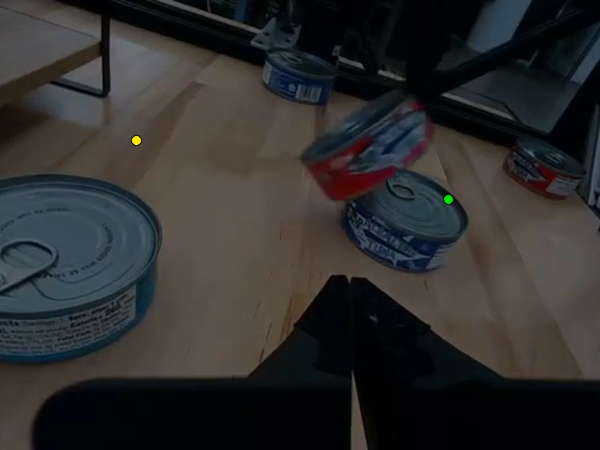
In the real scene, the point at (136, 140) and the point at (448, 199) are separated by twenty-four centimetres, point to point.
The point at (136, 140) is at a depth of thirty-one centimetres.
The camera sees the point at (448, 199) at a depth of thirty centimetres.
